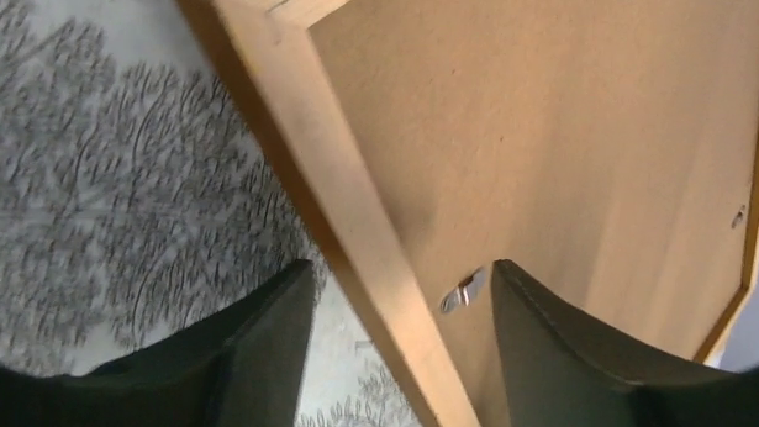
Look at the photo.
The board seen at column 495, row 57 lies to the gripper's right.
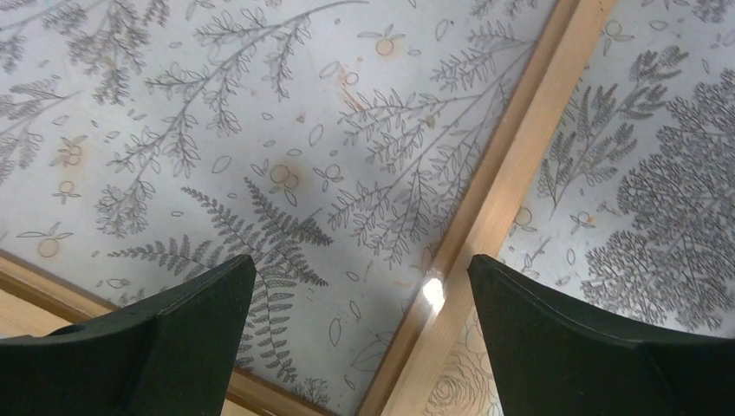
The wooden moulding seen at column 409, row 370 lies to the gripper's right.
